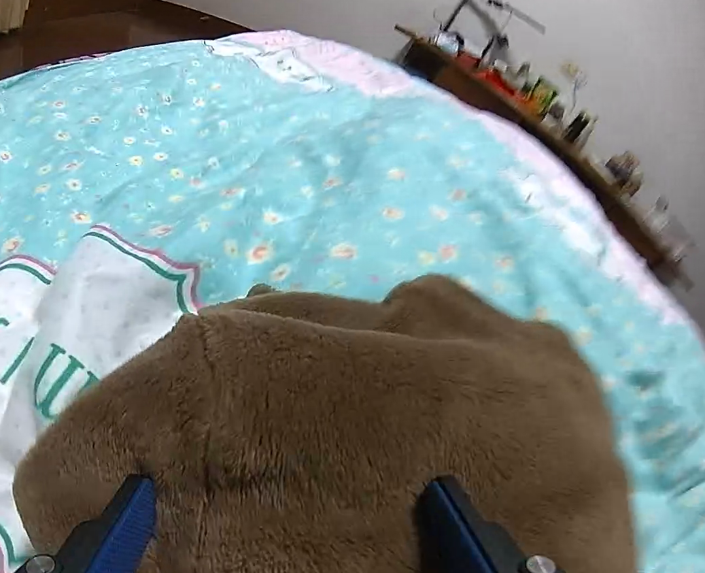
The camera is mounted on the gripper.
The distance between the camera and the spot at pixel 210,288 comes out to 19.8 centimeters.
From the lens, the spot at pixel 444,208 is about 29.8 centimeters away.
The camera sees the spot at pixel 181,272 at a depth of 19.2 centimeters.
